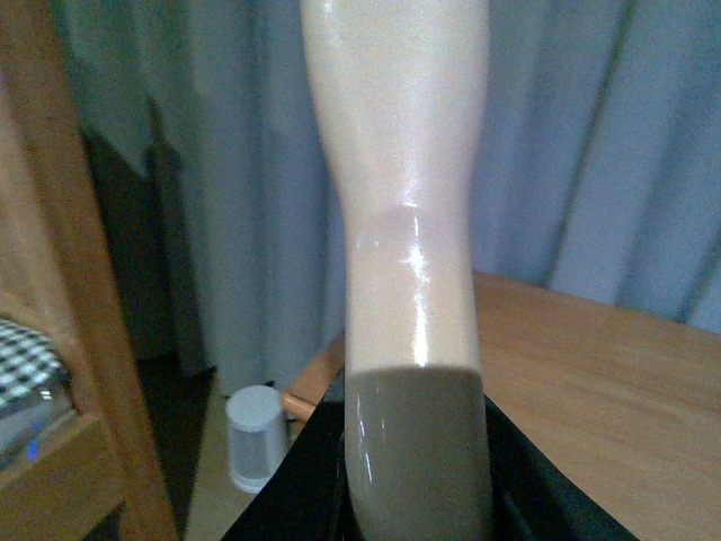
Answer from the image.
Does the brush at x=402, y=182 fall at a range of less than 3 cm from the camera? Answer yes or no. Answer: No.
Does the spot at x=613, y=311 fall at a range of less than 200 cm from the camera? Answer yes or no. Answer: Yes.
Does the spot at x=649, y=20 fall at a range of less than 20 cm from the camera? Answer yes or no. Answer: No.
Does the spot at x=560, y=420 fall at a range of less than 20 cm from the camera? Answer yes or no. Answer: No.
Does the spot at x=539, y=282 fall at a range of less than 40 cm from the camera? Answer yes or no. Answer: No.
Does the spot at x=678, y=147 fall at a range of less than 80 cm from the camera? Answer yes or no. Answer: Yes.
